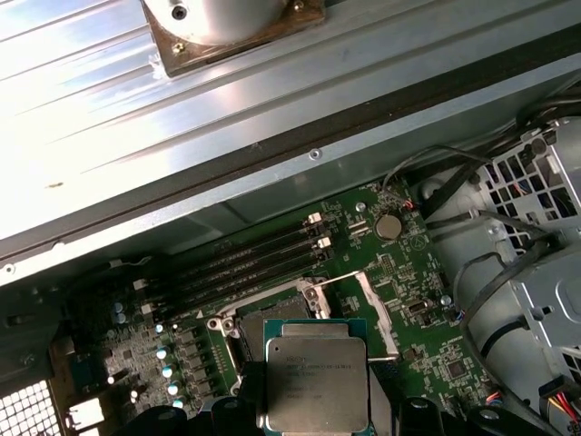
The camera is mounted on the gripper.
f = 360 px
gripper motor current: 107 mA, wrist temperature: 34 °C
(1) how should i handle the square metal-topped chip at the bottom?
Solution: hold it by its edges and keep off the contacts underneath.
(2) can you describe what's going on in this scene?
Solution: it's a look inside an opened computer case, with a green circuit board sitting under a metal frame. a gripper at the bottom is holding a processor near the open socket. there are cables and perforated metal panels on the right.
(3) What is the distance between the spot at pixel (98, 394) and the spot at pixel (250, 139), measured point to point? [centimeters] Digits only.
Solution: 23.5
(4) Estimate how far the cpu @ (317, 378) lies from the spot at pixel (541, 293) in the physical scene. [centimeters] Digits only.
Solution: 14.8
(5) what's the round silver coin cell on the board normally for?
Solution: keeping the clock and bios settings powered
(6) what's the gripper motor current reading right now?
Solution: the gripper motor current is 107 mA.
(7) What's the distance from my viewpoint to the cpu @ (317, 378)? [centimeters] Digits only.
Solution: 14.8
